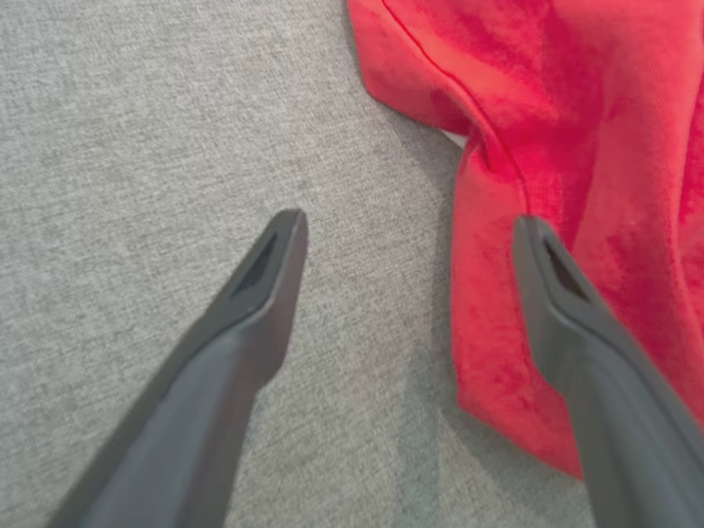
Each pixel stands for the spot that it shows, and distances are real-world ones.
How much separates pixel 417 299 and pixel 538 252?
0.056 meters

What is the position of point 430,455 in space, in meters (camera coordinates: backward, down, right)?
(-0.135, 0.048, 0.020)

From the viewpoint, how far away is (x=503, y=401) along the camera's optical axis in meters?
0.129

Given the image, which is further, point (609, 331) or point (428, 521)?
point (428, 521)

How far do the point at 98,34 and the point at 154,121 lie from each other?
0.032m

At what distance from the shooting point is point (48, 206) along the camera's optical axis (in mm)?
121

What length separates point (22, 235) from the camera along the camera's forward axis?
0.117 m

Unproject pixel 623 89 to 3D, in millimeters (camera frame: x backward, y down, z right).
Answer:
(-122, -45, 69)

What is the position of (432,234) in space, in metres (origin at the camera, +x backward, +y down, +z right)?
(-0.153, -0.009, 0.024)

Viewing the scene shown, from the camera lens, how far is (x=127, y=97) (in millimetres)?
136

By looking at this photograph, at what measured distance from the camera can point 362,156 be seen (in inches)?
6.06

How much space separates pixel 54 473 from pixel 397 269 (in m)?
0.089

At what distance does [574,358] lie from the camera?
3.15 inches

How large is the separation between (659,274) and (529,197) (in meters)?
0.042

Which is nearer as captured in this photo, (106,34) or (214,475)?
(214,475)

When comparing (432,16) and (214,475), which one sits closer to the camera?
(214,475)

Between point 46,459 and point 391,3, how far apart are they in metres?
0.153

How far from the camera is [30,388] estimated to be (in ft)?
0.358

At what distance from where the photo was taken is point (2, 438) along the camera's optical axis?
0.345ft

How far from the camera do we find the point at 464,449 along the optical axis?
138mm
